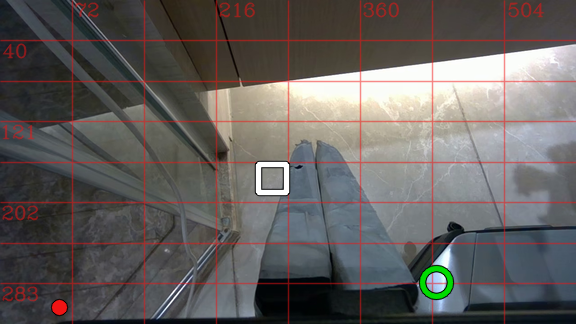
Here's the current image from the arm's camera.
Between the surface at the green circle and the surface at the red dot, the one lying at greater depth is the surface at the red dot.
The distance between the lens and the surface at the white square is 695 millimeters.
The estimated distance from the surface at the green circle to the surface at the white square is 407 millimeters.
